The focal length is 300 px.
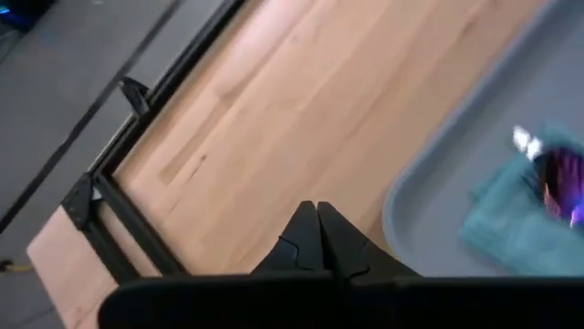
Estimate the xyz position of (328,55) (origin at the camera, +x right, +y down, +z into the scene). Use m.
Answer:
(0.043, -0.141, 0.372)

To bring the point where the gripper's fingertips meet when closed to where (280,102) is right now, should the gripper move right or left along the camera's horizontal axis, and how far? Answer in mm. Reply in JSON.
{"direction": "left", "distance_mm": 27}

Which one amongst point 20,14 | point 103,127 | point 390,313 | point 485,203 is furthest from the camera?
point 20,14

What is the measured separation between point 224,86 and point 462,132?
0.30 metres

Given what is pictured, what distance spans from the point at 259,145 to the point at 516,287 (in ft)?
1.14

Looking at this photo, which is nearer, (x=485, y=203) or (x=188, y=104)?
(x=485, y=203)

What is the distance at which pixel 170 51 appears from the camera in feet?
5.56

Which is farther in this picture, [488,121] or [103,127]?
[103,127]

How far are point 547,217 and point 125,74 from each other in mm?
2045

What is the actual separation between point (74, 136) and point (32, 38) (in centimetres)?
99.6

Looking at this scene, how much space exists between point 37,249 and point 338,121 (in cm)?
48.0

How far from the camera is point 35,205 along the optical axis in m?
1.77

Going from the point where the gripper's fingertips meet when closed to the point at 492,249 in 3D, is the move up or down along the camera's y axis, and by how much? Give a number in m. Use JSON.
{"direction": "down", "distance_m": 0.057}

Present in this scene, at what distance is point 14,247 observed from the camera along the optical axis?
174.4 cm

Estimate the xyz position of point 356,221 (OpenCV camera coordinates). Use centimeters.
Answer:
(6.7, 5.9, 31.9)

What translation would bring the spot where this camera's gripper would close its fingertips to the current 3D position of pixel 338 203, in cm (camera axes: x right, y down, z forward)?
(4.0, 2.1, 21.9)

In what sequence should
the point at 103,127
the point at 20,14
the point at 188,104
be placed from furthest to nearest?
the point at 20,14, the point at 103,127, the point at 188,104

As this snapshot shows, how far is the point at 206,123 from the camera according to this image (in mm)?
404

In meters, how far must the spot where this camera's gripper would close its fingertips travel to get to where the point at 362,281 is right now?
0.05

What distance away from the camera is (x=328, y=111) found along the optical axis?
35.6 centimetres

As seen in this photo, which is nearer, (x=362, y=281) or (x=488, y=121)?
(x=362, y=281)

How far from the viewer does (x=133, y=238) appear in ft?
1.28

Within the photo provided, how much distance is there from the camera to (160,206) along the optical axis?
39.8cm

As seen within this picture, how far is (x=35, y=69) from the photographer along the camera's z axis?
2054mm

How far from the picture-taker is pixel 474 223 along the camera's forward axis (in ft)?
0.92

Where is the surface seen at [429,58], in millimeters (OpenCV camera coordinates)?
(153, -123, 333)

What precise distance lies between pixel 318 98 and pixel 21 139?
7.957ft
